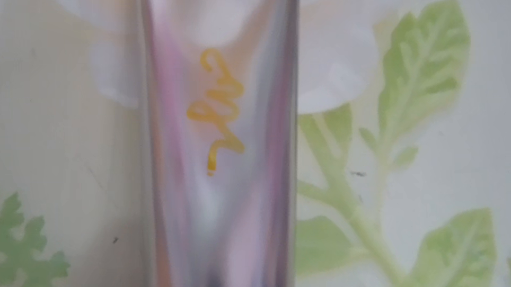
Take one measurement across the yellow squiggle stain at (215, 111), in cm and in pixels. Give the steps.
Real size ≈ 1.3 cm
Edge pixels: (186, 112), (239, 111)
Size in pixels = √((239 − 186)² + (112 − 111)²) = 53 px
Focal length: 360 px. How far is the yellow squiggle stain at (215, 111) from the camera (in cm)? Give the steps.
Distance = focal length × real size / size in pixels = 360 × 1.3 / 53 = 8.8 cm
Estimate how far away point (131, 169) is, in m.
0.10
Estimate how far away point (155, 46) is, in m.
0.10
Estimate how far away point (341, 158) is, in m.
0.11
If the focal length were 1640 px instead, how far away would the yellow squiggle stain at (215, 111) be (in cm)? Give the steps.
Distance = focal length × real size / size in pixels = 1640 × 1.3 / 53 = 40.2 cm
